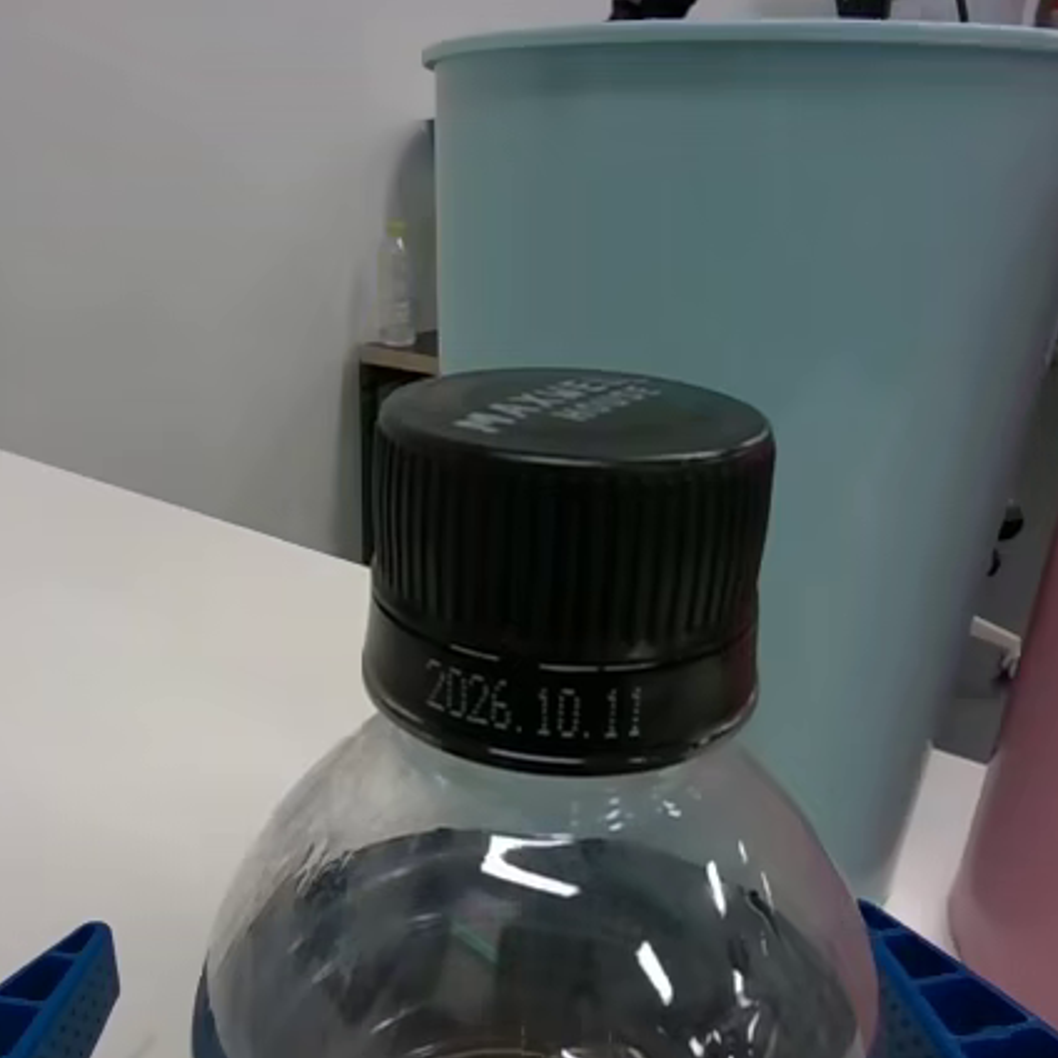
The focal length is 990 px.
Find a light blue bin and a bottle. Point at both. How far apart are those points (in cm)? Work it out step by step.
Light blue bin: at (894, 260), depth ~ 18.1 cm
Bottle: at (395, 310), depth ~ 176.6 cm
Difference across the image ~ 60.2 cm
Depth difference = 176.6 - 18.1 = 158.5 cm
Straight-line distance = sqrt(difference across the image**2 + depth difference**2) = sqrt(60.2**2 + 158.5**2) = 169.5 cm
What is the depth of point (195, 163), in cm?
137.7
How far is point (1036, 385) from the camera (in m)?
0.217
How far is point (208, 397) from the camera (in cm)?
152.9
